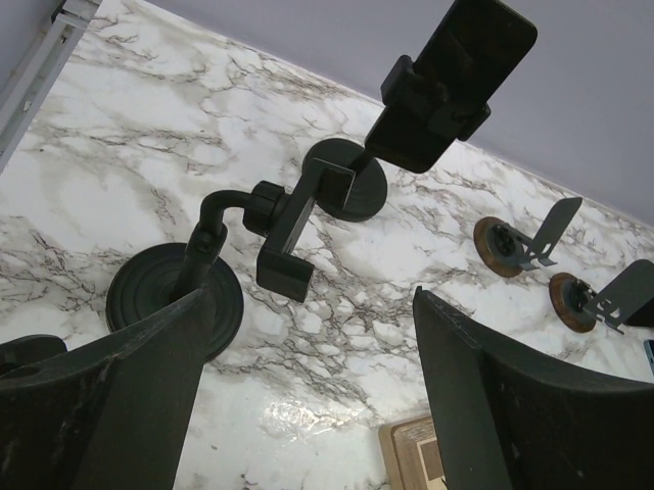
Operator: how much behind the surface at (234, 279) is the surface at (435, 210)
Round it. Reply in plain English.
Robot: by 18 centimetres
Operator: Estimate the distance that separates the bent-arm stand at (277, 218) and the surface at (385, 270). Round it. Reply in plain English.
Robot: It's about 30 centimetres.
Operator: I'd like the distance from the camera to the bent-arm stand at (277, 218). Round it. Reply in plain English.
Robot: Close to 18 centimetres.
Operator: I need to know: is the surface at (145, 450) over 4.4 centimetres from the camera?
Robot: Yes
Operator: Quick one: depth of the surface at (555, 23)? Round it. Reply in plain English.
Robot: Looks like 48 centimetres.
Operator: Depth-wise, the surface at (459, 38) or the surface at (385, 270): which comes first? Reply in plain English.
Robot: Closer: the surface at (459, 38)
